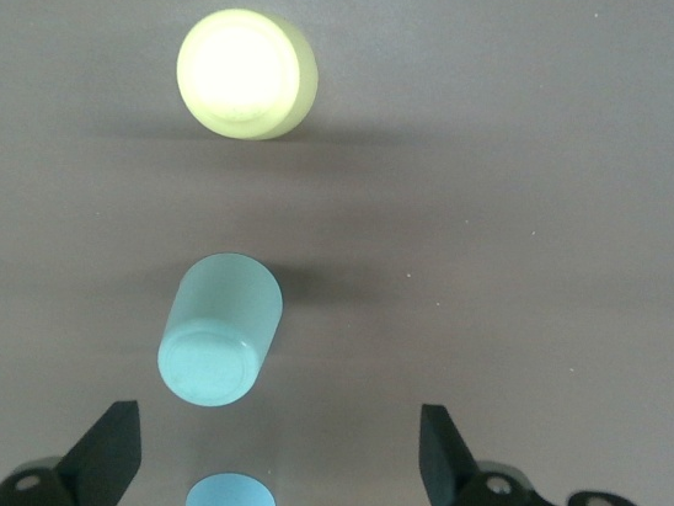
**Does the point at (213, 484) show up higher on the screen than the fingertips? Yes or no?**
no

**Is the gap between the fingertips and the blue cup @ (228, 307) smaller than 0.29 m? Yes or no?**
yes

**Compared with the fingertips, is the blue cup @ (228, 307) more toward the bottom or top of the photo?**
top

